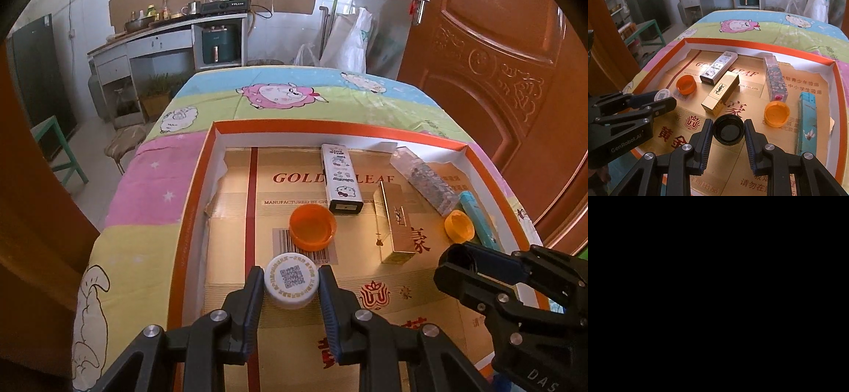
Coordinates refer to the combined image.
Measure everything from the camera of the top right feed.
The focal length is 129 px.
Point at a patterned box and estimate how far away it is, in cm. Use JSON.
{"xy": [774, 80], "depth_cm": 15.6}
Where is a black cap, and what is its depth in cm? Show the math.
Position in the image: (728, 130)
Endpoints: (728, 113), (728, 146)
Size in pixels = 146 - 113 = 33 px
True size ≈ 3.2 cm
Distance from the camera = focal length * true size / size in pixels = 129 * 3.2 / 33 = 12.5 cm
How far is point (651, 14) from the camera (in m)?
1.812
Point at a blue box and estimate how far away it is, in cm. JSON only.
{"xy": [808, 121], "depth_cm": 12.1}
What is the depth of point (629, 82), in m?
0.241
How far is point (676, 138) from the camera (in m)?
0.146
